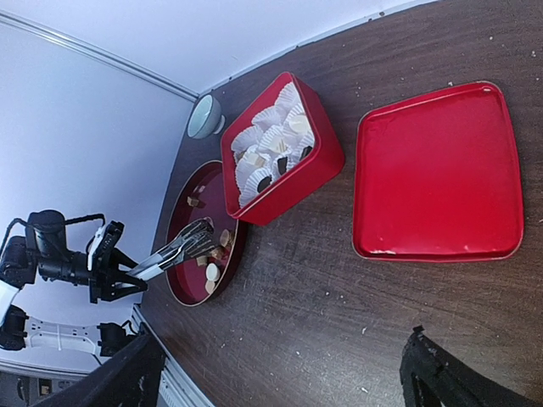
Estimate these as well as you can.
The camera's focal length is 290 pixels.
**Question:** For this image, is the camera closer to the point at (137, 396) or not, when compared with the point at (231, 270)?
**Answer:** yes

**Question:** Now find how far the point at (454, 29) is from the point at (181, 396). A rough figure will do. Reply in plain English.
**Answer:** Roughly 81 centimeters in a straight line.

**Question:** What's nearer the camera in this picture, the point at (439, 41) or the point at (181, 396)? Reply in plain English.
**Answer:** That's the point at (439, 41).

**Question:** Tell me the distance from the camera to the point at (454, 29). A rough figure will do. Reply in plain English.
**Answer:** 28 centimeters, roughly.

**Question:** distance from camera to the point at (496, 326)? A rough figure will do. Reply in plain English.
**Answer:** 18 centimeters, roughly.

**Question:** How far into the scene is the point at (243, 367), counting from the camera? A rough figure will do. Reply in plain English.
**Answer:** Somewhere near 40 centimeters.

**Question:** The point at (496, 326) from the point at (243, 367), distance? A rough figure will do. Reply in plain English.
**Answer:** Roughly 36 centimeters.

